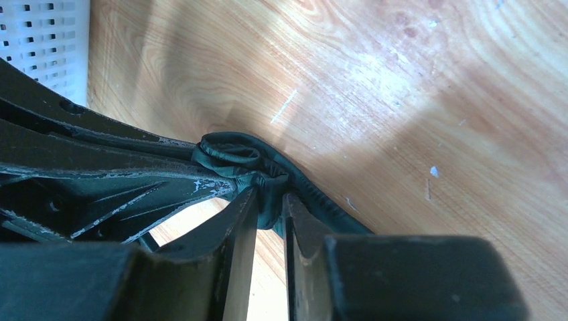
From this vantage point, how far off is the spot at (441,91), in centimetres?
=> 9.8 centimetres
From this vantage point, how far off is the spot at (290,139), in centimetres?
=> 14.3 centimetres
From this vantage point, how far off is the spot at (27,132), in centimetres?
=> 10.5 centimetres
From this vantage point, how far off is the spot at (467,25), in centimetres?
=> 8.8 centimetres
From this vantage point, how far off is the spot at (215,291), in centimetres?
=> 6.4 centimetres
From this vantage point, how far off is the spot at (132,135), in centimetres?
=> 13.4 centimetres
